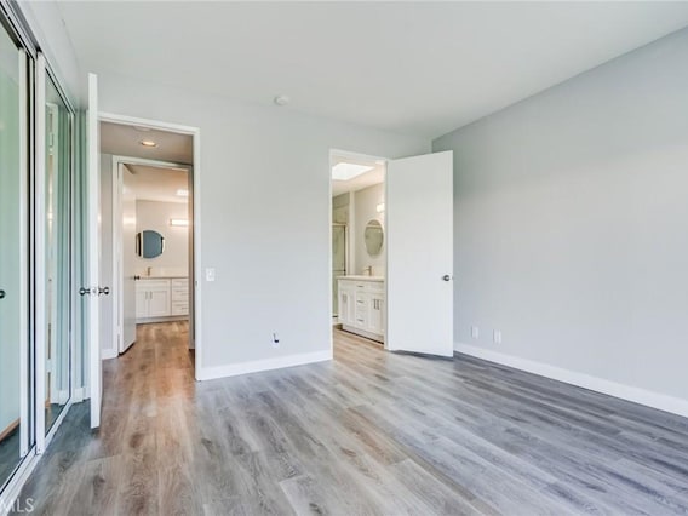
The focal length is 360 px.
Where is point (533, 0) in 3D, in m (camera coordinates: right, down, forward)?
(1.16, -1.57, 2.15)

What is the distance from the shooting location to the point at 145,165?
4530 mm

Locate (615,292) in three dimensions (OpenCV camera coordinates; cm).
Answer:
(217, 27, 278)

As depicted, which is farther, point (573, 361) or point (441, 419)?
point (573, 361)

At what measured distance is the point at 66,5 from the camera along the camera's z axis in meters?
2.26

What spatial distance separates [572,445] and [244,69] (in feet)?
11.6

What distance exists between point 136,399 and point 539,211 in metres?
3.88

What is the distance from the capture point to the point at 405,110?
378 centimetres

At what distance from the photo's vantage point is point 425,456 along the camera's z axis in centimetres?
197

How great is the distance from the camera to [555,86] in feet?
10.5

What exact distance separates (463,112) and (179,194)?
5288 millimetres

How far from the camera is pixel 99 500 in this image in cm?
165

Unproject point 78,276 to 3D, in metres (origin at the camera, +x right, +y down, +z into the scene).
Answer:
(-2.17, 0.15, 3.02)

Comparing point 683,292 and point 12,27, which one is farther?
point 683,292

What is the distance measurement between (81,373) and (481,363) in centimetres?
368

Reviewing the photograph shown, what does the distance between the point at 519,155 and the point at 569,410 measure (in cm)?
238

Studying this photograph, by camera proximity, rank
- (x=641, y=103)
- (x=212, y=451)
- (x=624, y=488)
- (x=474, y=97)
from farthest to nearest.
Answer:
(x=474, y=97) → (x=641, y=103) → (x=212, y=451) → (x=624, y=488)

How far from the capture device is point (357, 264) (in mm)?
6733

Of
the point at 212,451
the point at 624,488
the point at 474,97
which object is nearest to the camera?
the point at 624,488

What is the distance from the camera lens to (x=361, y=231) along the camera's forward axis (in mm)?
6695

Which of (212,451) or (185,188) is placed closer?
(212,451)

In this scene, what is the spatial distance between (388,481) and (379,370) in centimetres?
183

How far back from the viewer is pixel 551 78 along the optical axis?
3.07 metres
